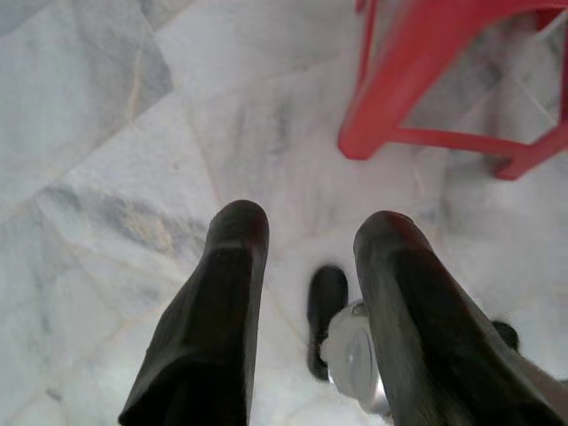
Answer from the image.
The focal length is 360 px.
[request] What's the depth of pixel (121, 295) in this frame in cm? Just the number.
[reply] 66.3
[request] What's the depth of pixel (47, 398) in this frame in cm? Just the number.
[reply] 65.4
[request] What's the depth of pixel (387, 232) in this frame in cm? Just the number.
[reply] 8.8
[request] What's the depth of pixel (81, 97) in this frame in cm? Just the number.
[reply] 70.5
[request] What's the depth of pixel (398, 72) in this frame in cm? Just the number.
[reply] 39.6
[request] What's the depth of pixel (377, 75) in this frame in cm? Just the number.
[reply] 44.7
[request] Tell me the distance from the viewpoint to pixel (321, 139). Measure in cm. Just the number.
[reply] 67.2
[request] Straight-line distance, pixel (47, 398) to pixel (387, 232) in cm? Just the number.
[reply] 80.4
